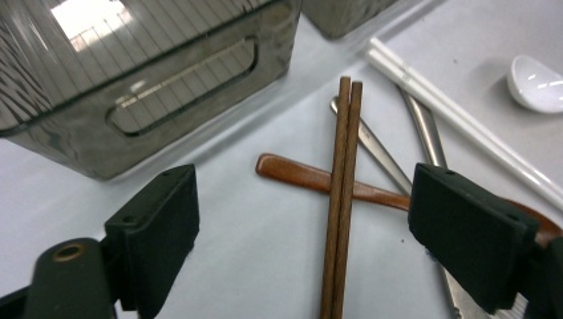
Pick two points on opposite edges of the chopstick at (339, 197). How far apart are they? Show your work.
Actual size ≈ 1.3 cm
Edges: (329, 197), (350, 199)
Size in the image = √((350 − 329)² + (199 − 197)²) = 21 px
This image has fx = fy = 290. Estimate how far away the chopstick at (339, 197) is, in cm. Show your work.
Depth = focal length × actual size / size in the image = 290 × 1.3 / 21 = 18.0 cm
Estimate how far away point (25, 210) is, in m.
0.170
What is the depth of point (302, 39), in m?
0.222
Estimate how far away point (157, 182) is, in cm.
8.4
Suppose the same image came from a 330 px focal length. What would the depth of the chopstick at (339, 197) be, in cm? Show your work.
Depth = focal length × actual size / size in the image = 330 × 1.3 / 21 = 20.4 cm
